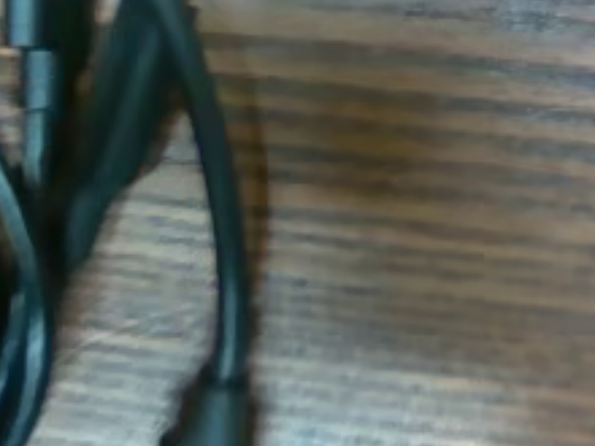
point (236, 158) distance to camera (mm) = 115
point (217, 406) distance to camera (mm) = 111
straight-line distance point (258, 112) to point (447, 41) (mm) = 24
